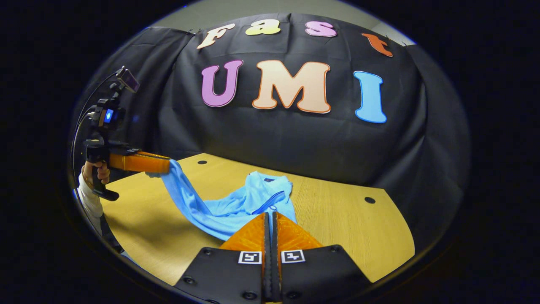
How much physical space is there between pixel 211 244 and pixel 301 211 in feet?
0.878

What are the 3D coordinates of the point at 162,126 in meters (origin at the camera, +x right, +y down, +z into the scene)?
(-0.794, -0.247, 0.733)

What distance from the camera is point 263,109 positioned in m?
0.599

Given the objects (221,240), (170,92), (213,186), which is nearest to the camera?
(221,240)

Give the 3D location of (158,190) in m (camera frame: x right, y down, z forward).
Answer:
(-0.396, 0.140, 0.339)

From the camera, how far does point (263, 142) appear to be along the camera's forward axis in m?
0.658

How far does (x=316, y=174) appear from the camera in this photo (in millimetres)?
624

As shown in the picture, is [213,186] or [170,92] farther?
[170,92]

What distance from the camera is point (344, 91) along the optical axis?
473 millimetres

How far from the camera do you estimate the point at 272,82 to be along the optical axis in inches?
21.65

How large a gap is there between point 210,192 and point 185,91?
0.756 metres

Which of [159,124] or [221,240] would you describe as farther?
[159,124]

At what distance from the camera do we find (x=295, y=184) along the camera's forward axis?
0.539 m

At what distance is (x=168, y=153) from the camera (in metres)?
0.804

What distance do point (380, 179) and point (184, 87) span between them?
4.331ft

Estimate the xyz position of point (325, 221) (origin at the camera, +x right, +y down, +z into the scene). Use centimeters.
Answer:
(15.2, 20.8, 31.1)

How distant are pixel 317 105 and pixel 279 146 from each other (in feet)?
0.910

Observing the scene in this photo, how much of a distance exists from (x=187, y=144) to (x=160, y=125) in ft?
1.044

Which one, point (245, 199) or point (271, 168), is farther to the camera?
point (271, 168)

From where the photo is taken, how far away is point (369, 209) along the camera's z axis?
34.5 cm

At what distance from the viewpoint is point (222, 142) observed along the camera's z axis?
0.727 meters

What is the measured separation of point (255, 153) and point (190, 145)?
0.466m

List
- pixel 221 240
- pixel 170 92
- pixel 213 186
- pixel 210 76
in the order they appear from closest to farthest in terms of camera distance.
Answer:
pixel 221 240
pixel 213 186
pixel 210 76
pixel 170 92
